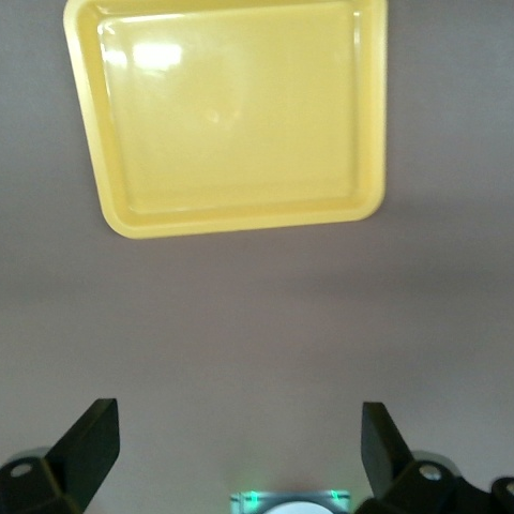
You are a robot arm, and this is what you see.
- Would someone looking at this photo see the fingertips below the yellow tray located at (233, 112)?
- yes
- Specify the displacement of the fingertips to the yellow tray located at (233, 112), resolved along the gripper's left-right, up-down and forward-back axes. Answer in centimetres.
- 3.0cm to the left, then 19.2cm up, then 34.4cm forward
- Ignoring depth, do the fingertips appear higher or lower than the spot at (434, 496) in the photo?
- higher
